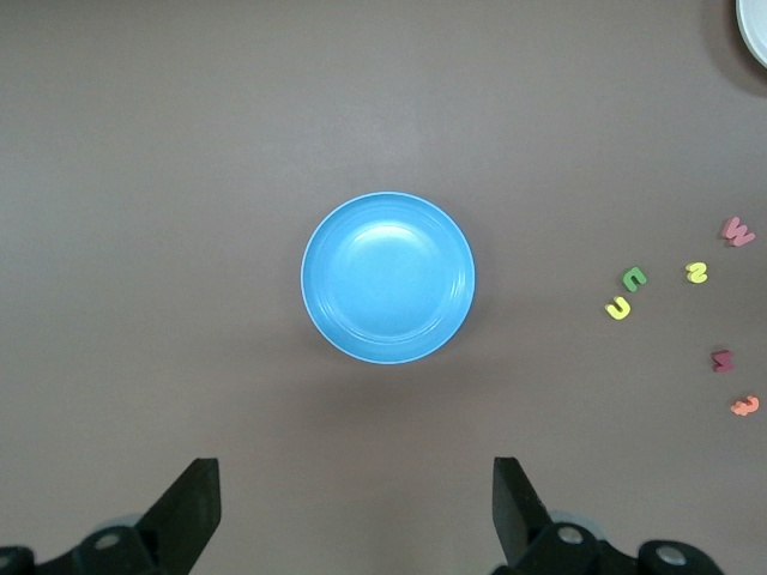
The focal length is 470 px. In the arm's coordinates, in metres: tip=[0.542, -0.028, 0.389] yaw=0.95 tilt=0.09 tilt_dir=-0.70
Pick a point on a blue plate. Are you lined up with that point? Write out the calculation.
Blue plate: at (386, 277)
Where the gripper would land: (381, 286)
Offset right in the image ≈ 0.007 m
Offset up in the image ≈ 0.010 m
Image right, in the arm's axes = (cos(yaw), sin(yaw)) = (cos(0.95), sin(0.95)) = (0.582, 0.813)
Image up, in the arm's axes = (-sin(yaw), cos(yaw)) = (-0.813, 0.582)
Move = offset right × image right + offset up × image up = 0.007 × (0.582, 0.813) + 0.010 × (-0.813, 0.582) = (-0.004, 0.012) m
Target = tip + move = (0.542, -0.028) + (-0.004, 0.012) = (0.538, -0.016) m
Length of the move = √((-0.004)² + 0.012²) = 0.013 m
Lined up (within 0.02 m)? 0.013 < 0.02, so yes
